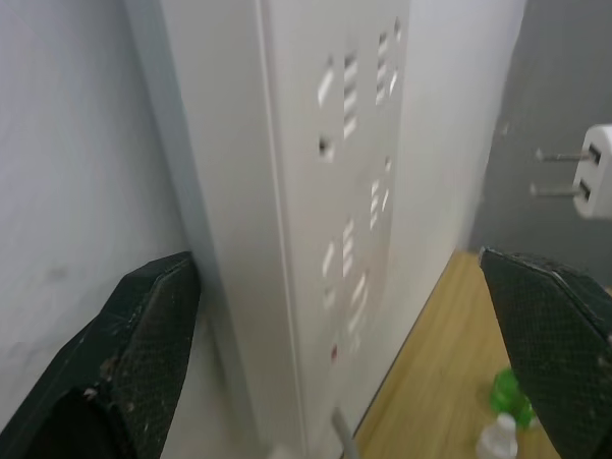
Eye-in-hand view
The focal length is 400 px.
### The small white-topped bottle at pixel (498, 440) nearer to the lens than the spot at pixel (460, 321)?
yep

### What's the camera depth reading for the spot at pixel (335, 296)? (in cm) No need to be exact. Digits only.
11

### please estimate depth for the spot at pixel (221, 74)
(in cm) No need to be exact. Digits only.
7

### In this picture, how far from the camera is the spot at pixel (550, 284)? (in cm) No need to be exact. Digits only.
7

